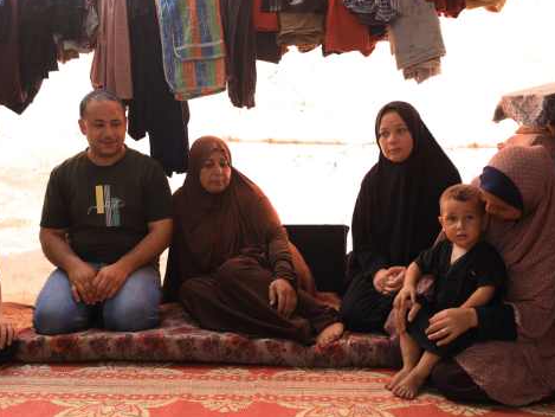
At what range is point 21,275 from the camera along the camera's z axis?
3579 millimetres

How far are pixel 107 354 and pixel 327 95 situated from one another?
2.33 meters

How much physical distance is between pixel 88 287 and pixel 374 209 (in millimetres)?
1443

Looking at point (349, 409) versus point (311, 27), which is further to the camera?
point (311, 27)

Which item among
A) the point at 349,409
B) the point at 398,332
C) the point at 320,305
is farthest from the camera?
the point at 320,305

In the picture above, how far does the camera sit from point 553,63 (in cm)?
361

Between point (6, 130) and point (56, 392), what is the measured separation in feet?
8.11

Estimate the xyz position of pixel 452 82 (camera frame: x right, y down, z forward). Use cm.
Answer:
(119, -86, 371)

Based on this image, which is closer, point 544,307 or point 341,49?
point 544,307

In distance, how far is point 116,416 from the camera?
1701 millimetres

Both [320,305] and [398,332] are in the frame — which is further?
[320,305]

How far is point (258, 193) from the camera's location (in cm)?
293

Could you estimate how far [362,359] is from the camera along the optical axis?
87.9 inches

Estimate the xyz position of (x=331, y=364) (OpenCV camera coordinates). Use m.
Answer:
(0.23, 0.66, 2.23)

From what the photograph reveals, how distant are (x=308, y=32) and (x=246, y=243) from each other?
1.20m

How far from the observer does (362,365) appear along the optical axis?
2246 millimetres

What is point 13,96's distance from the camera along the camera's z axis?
2825mm

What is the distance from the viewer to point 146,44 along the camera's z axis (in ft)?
9.75

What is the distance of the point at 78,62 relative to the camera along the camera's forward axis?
3.73m

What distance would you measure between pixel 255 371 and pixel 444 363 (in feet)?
2.45

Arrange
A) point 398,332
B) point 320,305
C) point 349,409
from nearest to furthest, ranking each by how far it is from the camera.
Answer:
1. point 349,409
2. point 398,332
3. point 320,305

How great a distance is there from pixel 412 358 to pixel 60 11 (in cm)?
247

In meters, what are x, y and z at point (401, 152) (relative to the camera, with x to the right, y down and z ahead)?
(0.58, -0.26, 2.53)
